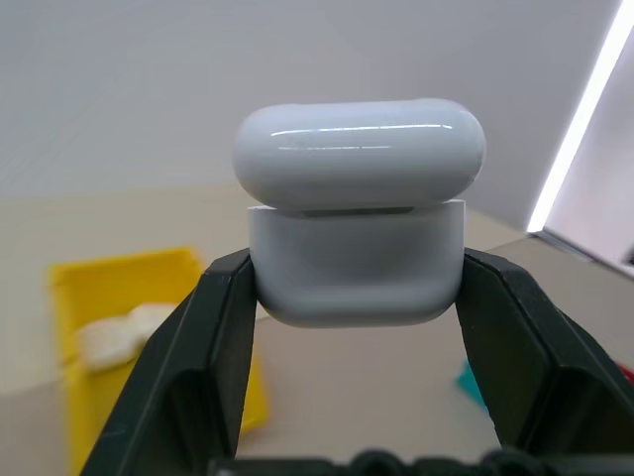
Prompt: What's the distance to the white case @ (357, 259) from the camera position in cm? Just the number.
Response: 8.5

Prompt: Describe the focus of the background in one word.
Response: Blurry

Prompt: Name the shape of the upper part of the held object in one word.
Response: Oval

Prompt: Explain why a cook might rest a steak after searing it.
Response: Resting lets the juices redistribute so less runs out when the steak is cut.

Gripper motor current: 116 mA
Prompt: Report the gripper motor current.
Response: The gripper motor current is 116 mA.

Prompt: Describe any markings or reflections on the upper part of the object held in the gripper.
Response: It is plain and glossy, with thin bright streaks of reflected light.

